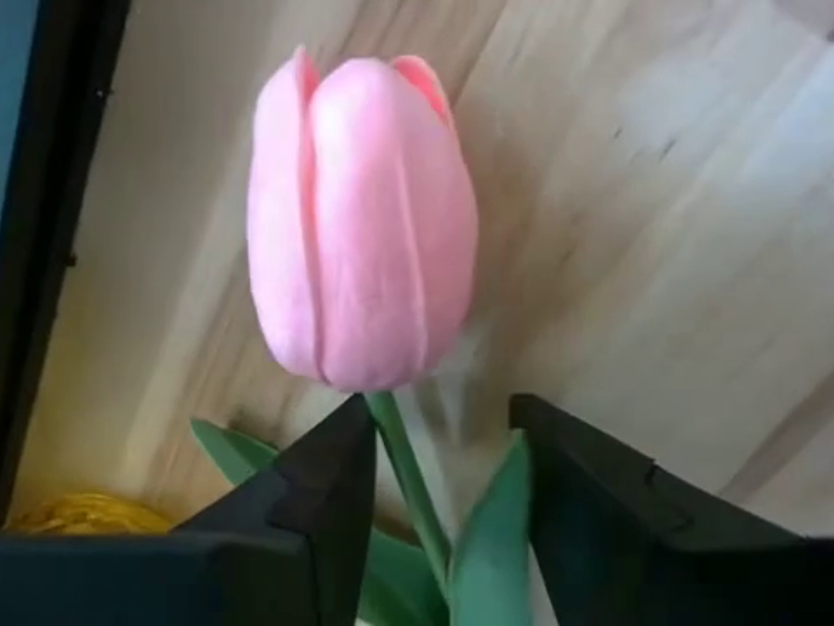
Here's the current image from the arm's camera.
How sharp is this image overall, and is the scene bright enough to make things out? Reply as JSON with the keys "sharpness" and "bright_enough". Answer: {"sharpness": "slightly soft", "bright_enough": true}
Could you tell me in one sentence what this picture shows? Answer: A pink tulip, which looks artificial, with a green stem and leaves lies over a light wooden surface, with dark gripper jaws reaching in from the bottom edge.
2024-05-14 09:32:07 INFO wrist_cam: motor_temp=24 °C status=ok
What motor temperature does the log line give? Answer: 24 °C
Which way should I jog the tool to line it up with the stem at pixel (393,426), left or right? Answer: Left.
From this vantage point, how far off is the leaf at pixel (494,524) (mm)? A rough figure will do. Answer: About 96 mm.
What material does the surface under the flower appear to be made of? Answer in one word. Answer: Wood
